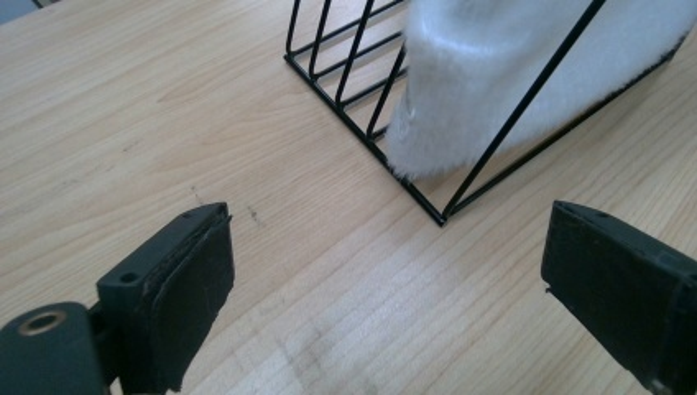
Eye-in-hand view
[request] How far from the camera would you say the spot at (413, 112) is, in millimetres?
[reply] 153
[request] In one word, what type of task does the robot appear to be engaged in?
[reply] Manipulation
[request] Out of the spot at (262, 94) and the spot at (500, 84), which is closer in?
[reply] spot at (500, 84)
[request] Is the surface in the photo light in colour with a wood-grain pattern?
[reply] Yes, it is.
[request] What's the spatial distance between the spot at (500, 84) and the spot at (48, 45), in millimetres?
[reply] 340
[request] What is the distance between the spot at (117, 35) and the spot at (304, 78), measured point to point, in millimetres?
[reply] 169
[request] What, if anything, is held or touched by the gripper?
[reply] The gripper does not appear to be holding or touching anything.
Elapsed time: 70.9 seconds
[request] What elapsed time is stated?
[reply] 70.9 seconds
